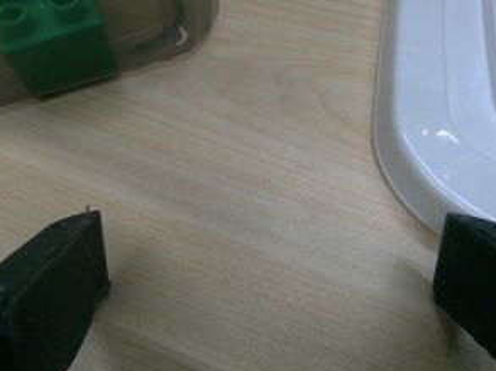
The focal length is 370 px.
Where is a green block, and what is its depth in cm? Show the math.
Pixel: (53, 43)
Opposite edges: (0, 51), (102, 26)
Size in the image = sqrt((102 - 0)^2 + (51 - 26)^2) = 105 px
Real size: about 3.1 cm
Distance = focal length * real size / size in the image = 370 * 3.1 / 105 = 10.9 cm
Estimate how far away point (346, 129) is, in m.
0.12
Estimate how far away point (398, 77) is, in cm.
11.6
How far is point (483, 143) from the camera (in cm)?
11.0
